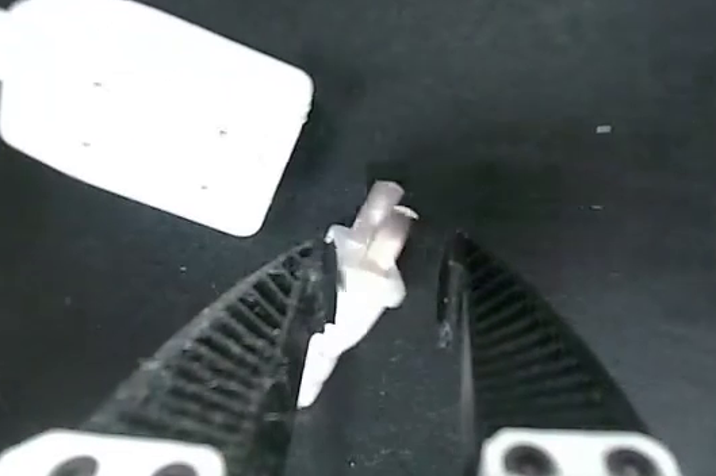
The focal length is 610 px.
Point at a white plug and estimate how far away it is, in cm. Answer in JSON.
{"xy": [146, 106], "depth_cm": 10.6}
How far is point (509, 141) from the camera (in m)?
0.125
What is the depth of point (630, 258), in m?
0.139
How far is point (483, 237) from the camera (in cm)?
13.8
